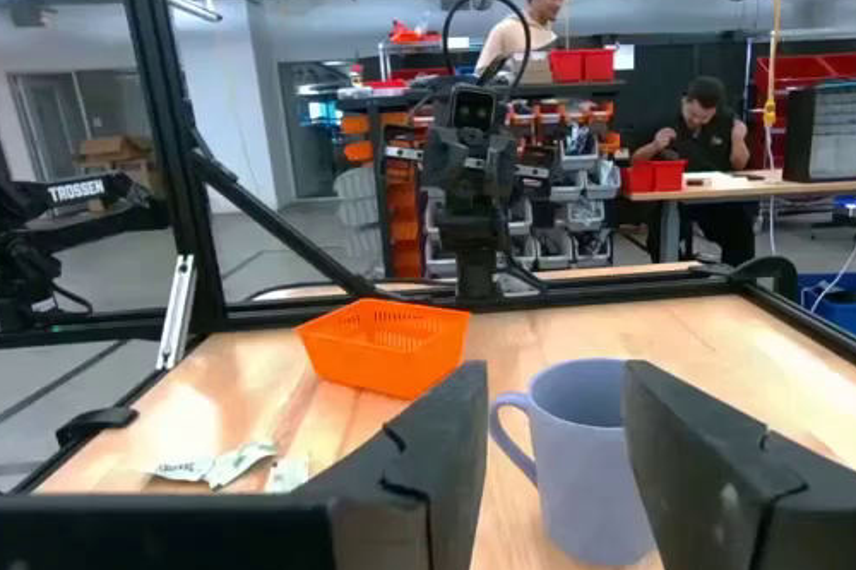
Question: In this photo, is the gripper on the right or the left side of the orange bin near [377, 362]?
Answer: Right

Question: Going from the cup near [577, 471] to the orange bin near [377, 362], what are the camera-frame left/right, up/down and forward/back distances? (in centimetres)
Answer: Left 15.5 centimetres, then up 3.0 centimetres, then forward 21.8 centimetres

